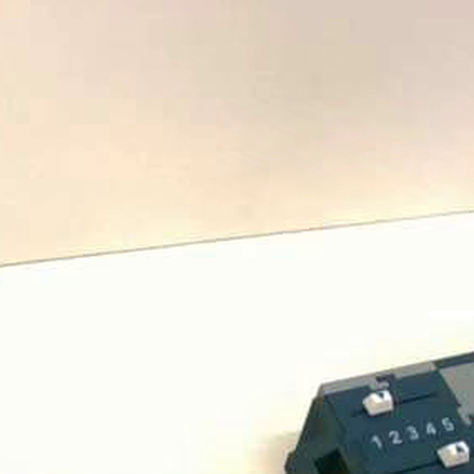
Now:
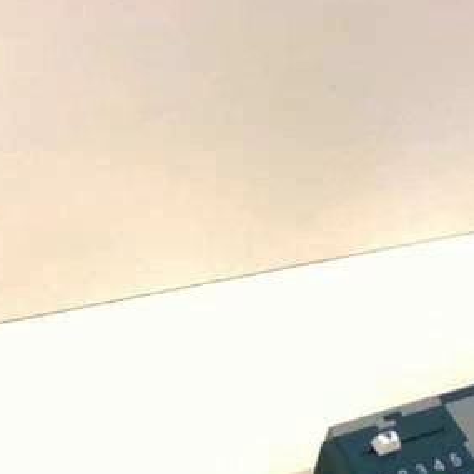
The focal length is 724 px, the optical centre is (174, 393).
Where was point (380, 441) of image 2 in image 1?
[372, 400]
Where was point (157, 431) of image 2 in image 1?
[142, 387]
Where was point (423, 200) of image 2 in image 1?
[425, 174]
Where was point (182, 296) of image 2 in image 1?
[175, 257]
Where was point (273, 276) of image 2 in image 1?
[269, 243]
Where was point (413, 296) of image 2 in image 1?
[409, 271]
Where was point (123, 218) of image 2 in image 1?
[120, 168]
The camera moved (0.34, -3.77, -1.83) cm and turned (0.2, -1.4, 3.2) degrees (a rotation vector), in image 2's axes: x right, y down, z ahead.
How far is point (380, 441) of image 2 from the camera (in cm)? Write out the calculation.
Same point in image 1: (372, 400)
Lens distortion: small
With the camera's turn undone = (372, 400) rotated by (-0.2, 1.4, -3.2) degrees = (391, 391)
Shift in y = 391 - 441 = -50 px
Pixels from centre = 391 - 393 = -2 px
Depth = (focal length × move down - pixels from centre × move ahead) / shift = (724 × (-3.77) - (-2) × (-1.83)) / (-50) = (-2729.48 - 3.66) / (-50) = -2733.14 / (-50) = 54.7 cm
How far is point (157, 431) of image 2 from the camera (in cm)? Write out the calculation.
Same point in image 1: (142, 387)
Lens distortion: small
With the camera's turn undone = (142, 387) rotated by (-0.2, 1.4, -3.2) degrees = (159, 391)
Shift in y = 391 - 431 = -40 px
Pixels from centre = 391 - 393 = -2 px
Depth = (focal length × move down - pixels from centre × move ahead) / shift = (724 × (-3.77) - (-2) × (-1.83)) / (-40) = (-2729.48 - 3.66) / (-40) = -2733.14 / (-40) = 68.3 cm
